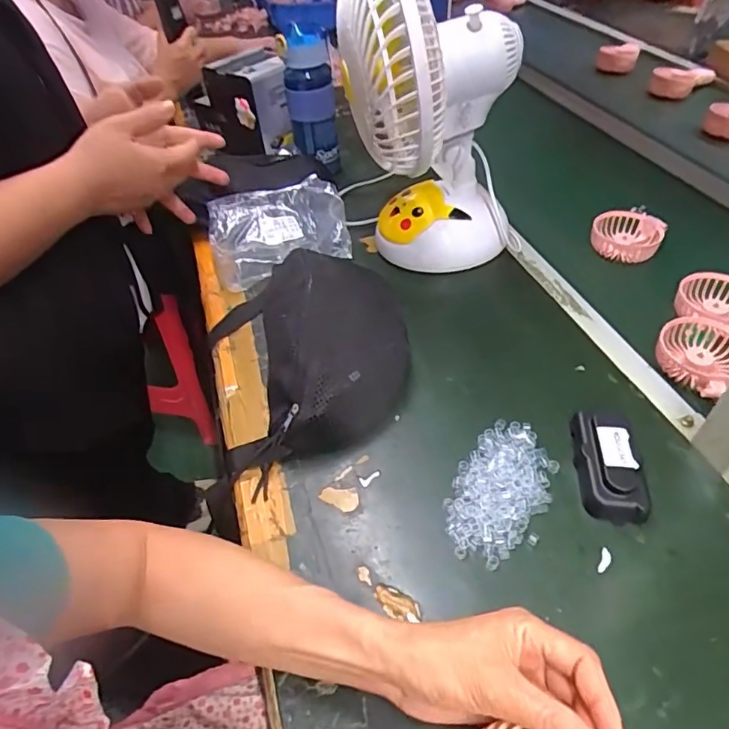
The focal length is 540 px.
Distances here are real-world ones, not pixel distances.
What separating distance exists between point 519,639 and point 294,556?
191 mm

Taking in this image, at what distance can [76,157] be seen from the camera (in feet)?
1.477

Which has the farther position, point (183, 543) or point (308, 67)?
point (308, 67)

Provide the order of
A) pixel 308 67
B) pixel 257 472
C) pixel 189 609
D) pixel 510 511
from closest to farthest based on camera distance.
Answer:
pixel 189 609 → pixel 510 511 → pixel 257 472 → pixel 308 67

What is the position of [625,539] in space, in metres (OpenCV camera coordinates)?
(0.209, 0.140, 0.431)

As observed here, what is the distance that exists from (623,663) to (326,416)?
28.8 centimetres

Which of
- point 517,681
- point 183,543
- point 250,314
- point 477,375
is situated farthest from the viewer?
point 250,314

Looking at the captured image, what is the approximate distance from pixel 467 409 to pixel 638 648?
0.784ft

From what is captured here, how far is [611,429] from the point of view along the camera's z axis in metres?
0.468

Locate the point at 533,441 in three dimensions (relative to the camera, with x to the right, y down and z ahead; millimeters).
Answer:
(154, 71, 492)

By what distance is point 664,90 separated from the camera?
114.3 cm

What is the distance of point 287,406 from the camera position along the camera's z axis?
48.7cm

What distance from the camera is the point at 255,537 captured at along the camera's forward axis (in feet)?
1.465

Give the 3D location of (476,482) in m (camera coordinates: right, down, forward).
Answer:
(0.096, 0.101, 0.460)

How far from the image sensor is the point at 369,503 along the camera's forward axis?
463 millimetres

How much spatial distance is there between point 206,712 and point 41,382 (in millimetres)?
358

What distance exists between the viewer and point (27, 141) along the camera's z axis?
419mm

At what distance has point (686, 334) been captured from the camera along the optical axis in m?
0.606

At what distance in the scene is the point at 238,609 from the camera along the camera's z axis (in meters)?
0.348

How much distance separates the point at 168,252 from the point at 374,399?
578 millimetres

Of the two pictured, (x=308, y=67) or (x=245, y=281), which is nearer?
(x=245, y=281)

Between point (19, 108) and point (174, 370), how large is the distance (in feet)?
2.915

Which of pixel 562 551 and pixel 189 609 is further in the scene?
pixel 562 551
